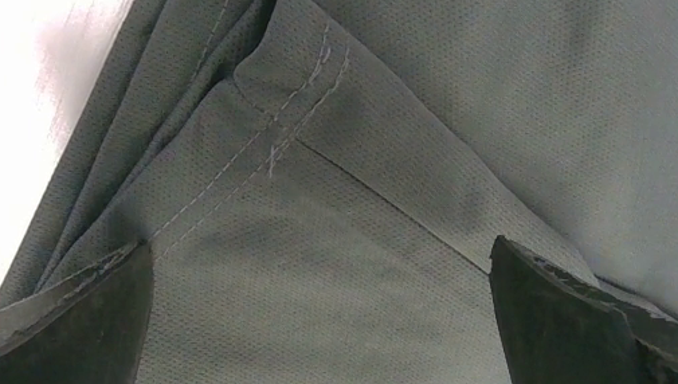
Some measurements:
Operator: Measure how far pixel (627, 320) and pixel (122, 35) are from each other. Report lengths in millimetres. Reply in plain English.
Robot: A string stretched from pixel (627, 320) to pixel (122, 35) would measure 118 millimeters.
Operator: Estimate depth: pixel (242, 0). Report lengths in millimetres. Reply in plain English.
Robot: Looking through the camera, pixel (242, 0) is about 135 millimeters away.
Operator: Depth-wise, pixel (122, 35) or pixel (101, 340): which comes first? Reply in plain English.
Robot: Of pixel (122, 35) and pixel (101, 340), the one in front from the camera's view is pixel (101, 340).
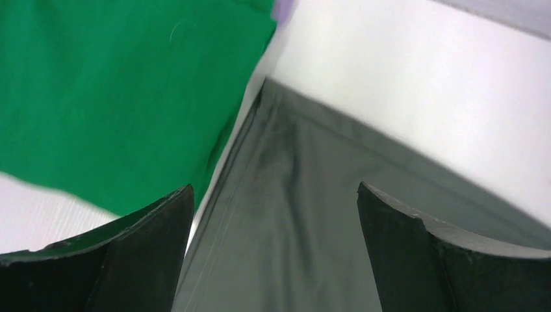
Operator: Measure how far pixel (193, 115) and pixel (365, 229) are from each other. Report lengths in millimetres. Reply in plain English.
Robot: A string stretched from pixel (193, 115) to pixel (365, 229) would measure 146 millimeters.
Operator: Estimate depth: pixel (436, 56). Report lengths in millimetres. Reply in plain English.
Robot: Looking through the camera, pixel (436, 56) is about 273 millimeters away.
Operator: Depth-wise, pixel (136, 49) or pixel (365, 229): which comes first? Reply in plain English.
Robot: Of pixel (136, 49) and pixel (365, 229), the one in front from the camera's view is pixel (365, 229).
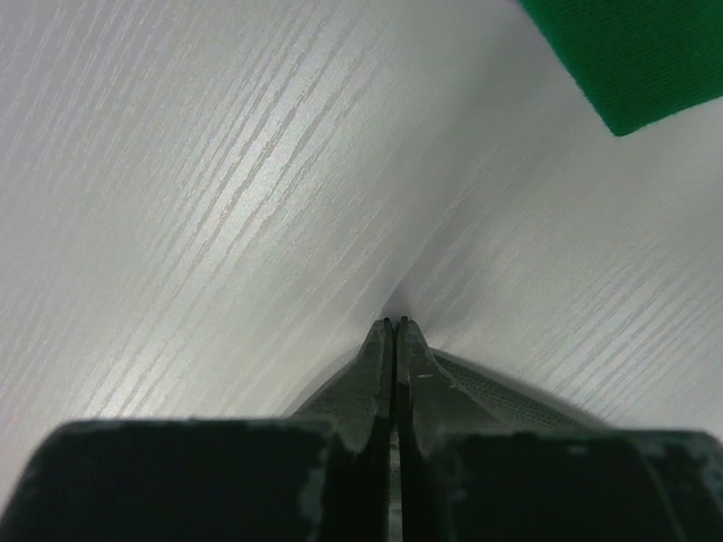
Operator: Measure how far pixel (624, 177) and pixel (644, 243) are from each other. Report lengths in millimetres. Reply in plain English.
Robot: A string stretched from pixel (624, 177) to pixel (644, 243) would measure 21 millimeters.
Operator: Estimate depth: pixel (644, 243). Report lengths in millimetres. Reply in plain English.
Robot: Looking through the camera, pixel (644, 243) is about 131 millimeters away.
